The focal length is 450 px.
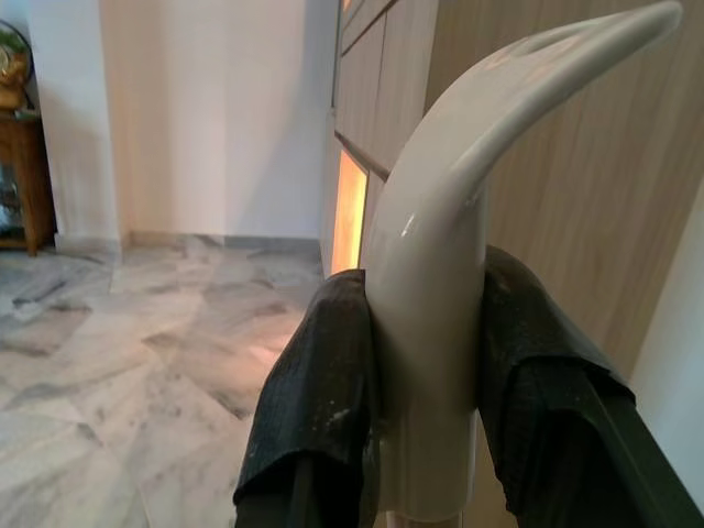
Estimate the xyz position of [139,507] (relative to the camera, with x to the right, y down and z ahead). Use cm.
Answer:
(-45.2, 53.2, 93.4)

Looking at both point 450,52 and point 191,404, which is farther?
point 191,404

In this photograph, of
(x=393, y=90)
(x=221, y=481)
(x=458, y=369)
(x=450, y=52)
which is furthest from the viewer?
(x=221, y=481)

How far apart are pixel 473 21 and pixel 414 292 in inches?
23.43

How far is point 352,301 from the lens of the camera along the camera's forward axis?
75 mm

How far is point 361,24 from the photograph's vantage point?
1.14 metres

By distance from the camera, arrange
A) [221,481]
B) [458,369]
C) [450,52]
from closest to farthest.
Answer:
[458,369], [450,52], [221,481]

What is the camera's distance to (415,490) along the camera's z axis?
0.09m

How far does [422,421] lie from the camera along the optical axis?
7.9 cm

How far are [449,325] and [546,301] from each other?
0.01 m

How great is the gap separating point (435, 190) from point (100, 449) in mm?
1275

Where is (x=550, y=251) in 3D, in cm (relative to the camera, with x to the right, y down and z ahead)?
(30.2, -0.9, 67.5)

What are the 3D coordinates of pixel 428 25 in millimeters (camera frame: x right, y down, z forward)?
(101, -309, 591)

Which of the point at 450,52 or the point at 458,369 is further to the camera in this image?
the point at 450,52

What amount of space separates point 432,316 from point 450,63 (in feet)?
1.90

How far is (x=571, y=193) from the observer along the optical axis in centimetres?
64.7

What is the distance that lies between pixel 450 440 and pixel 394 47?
31.55 inches

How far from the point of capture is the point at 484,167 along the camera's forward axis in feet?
0.20

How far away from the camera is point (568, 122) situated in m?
0.61

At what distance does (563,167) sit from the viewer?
63.3 centimetres

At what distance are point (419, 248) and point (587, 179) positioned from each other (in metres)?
0.68

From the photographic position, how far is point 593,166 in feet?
2.09

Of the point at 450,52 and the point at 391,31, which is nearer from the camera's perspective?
the point at 450,52
